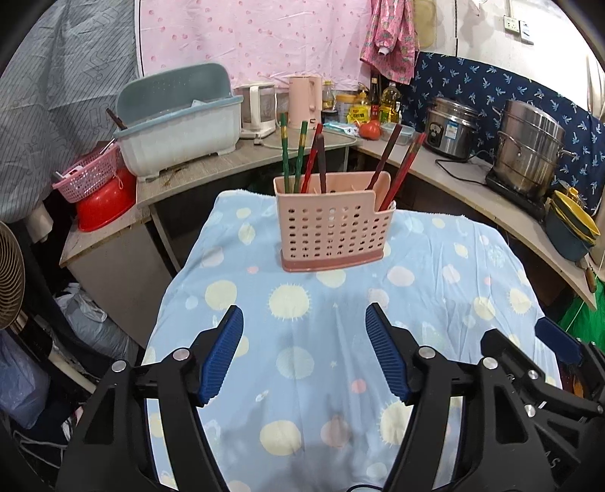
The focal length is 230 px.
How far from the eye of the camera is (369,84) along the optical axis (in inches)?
40.94

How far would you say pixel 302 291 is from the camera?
35.7cm

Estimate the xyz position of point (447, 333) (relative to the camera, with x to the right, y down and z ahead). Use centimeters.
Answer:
(21.7, 13.3, 28.4)

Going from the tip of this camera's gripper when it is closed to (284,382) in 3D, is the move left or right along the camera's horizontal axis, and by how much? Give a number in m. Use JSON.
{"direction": "left", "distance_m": 0.022}

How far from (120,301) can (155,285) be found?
155 mm

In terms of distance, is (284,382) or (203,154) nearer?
(284,382)

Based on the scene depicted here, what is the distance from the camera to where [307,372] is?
26.1 cm

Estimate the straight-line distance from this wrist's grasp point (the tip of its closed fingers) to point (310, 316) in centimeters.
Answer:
20.5

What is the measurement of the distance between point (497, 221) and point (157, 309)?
3.859 ft

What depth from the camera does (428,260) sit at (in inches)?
15.61

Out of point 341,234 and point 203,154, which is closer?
point 341,234

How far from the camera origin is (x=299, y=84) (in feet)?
2.58

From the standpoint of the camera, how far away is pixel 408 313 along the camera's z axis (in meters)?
0.32

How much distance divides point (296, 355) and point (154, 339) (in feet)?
0.71

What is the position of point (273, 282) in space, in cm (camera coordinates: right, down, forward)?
(-4.7, 5.8, 36.9)

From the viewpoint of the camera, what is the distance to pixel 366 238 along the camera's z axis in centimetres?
36.9

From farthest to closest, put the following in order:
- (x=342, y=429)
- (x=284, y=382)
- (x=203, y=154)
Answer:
(x=203, y=154) → (x=284, y=382) → (x=342, y=429)

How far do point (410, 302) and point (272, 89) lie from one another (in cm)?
86.1

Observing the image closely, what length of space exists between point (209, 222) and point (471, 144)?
107.1 cm

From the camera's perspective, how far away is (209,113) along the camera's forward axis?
1.784 ft

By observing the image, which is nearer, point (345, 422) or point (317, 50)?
point (345, 422)

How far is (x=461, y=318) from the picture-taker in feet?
0.98

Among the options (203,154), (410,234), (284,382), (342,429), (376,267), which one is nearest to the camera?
(342,429)

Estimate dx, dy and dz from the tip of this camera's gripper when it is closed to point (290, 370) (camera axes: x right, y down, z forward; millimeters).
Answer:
(-16, 122, 132)

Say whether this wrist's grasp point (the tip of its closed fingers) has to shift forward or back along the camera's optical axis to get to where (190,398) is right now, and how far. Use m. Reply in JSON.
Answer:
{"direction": "back", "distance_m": 0.076}

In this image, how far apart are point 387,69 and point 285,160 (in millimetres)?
1198

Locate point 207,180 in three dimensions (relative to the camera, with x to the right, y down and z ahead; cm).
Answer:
(-25.2, -17.1, 56.2)
